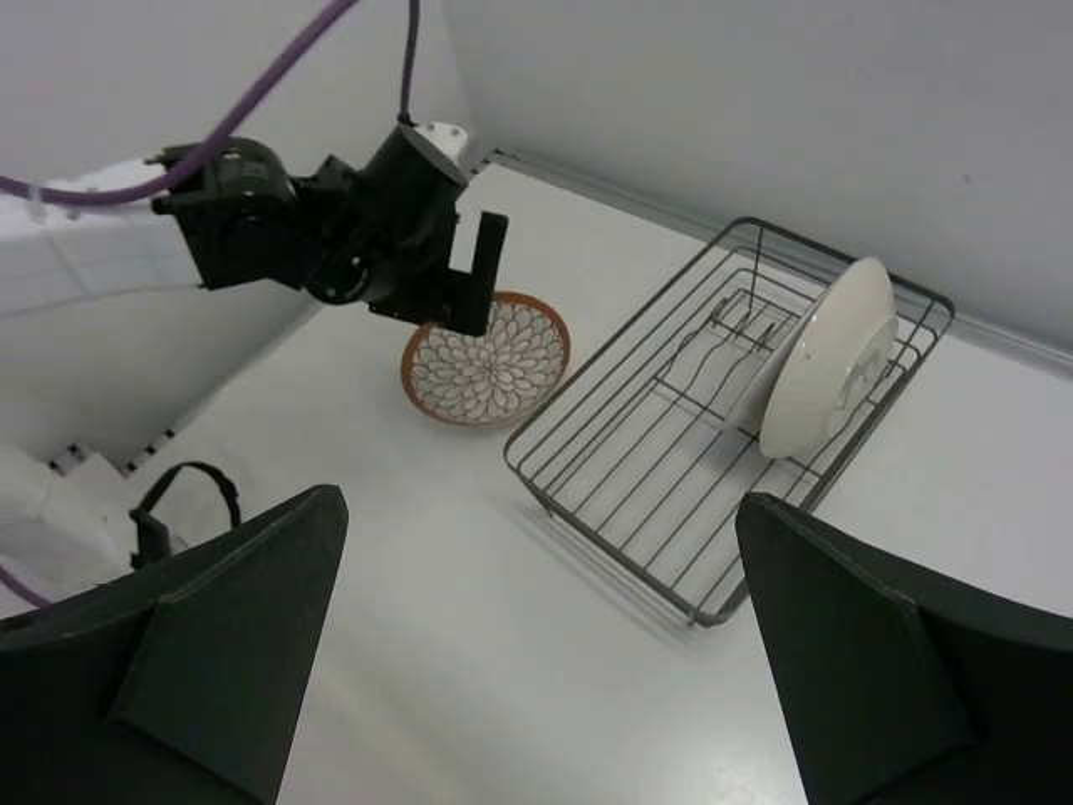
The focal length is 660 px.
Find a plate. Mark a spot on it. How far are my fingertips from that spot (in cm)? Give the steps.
Where the fingertips would meet: pixel (536, 506), depth ≈ 14.9 cm
Plate: pixel (825, 356), depth ≈ 53.6 cm
Ahead = object depth − fingertip depth = 53.6 − 14.9 = 38.7 cm
Right of the fingertips ≈ 22.9 cm
Down from the fingertips ≈ -6.6 cm
Distance = √(ahead² + right² + down²) = √(38.7² + 22.9² + (-6.6)²) = 45.4 cm
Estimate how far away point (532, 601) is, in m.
0.64
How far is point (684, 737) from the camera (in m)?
0.55
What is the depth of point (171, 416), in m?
0.95
